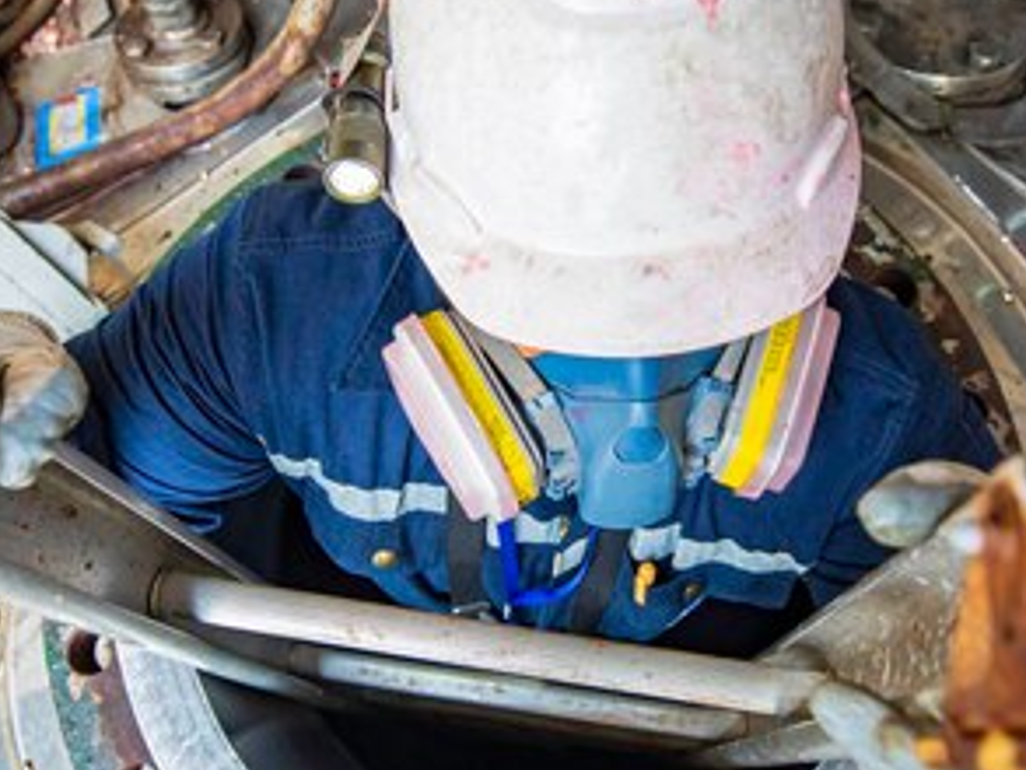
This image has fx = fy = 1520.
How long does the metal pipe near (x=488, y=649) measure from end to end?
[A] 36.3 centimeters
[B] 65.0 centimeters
A
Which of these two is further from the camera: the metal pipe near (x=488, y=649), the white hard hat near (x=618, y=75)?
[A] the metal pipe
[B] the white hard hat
A
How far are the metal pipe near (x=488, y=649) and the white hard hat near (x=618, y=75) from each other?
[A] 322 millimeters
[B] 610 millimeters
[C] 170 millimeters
A
